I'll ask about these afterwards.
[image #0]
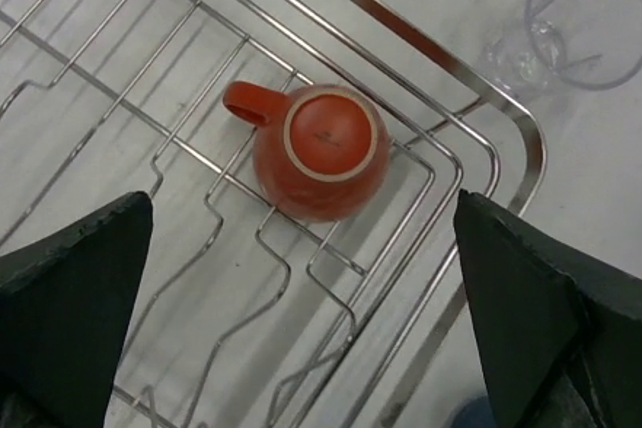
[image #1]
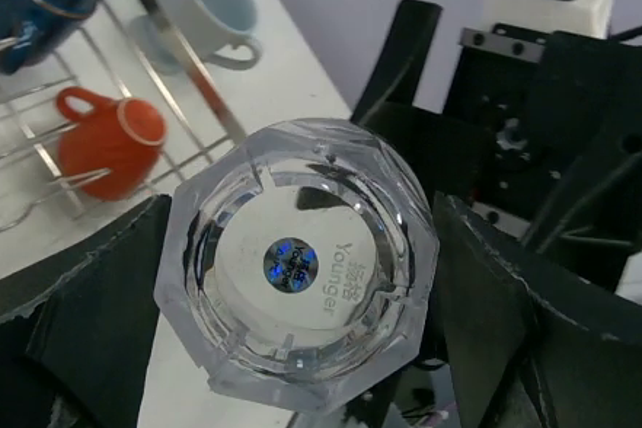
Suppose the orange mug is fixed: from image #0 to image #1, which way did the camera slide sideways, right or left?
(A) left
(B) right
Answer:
(B)
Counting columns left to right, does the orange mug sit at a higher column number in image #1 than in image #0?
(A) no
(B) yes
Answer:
(A)
